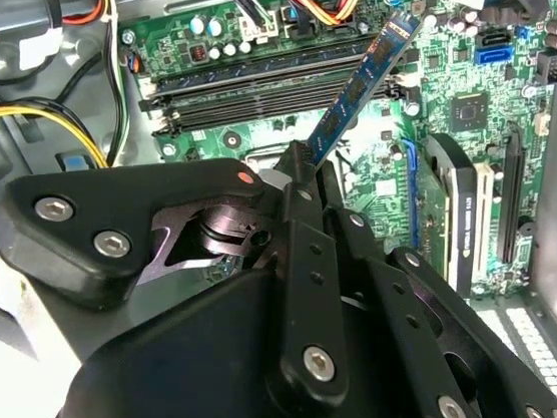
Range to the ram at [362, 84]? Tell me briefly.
15.3 cm from the camera.
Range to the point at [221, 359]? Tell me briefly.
6.7 cm from the camera.
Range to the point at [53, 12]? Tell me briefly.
16.2 cm from the camera.
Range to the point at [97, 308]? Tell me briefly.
7.2 cm from the camera.
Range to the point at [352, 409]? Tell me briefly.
6.9 cm from the camera.
